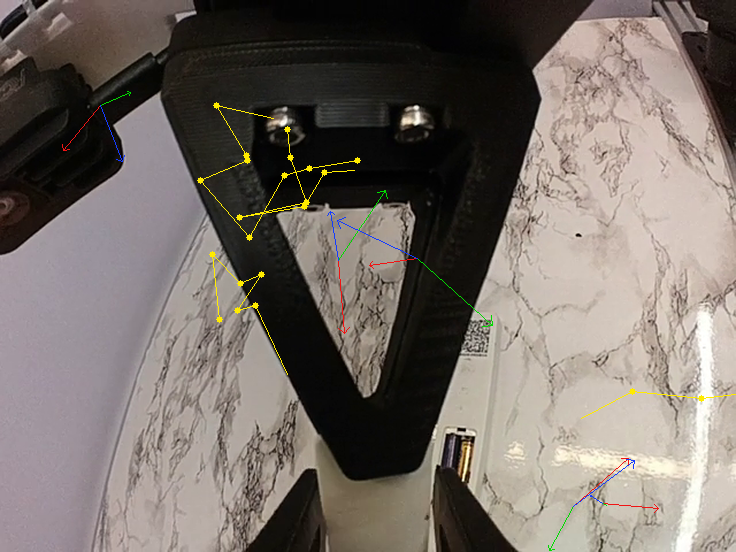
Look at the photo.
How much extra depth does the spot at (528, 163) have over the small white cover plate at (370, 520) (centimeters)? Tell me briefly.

Approximately 27.4 centimeters.

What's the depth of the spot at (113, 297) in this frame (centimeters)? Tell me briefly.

Somewhere near 50.3 centimeters.

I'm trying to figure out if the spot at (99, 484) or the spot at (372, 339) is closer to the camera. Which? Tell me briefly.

The spot at (372, 339).

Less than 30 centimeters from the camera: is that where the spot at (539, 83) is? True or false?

false

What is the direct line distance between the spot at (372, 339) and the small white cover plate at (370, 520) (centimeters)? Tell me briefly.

~26.8 centimeters

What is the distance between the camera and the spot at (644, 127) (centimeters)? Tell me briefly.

Depth: 30.2 centimeters.

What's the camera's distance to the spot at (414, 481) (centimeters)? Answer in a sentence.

The camera is 7.4 centimeters from the spot at (414, 481).

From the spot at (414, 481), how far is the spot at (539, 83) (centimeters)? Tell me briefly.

Somewhere around 46.6 centimeters.

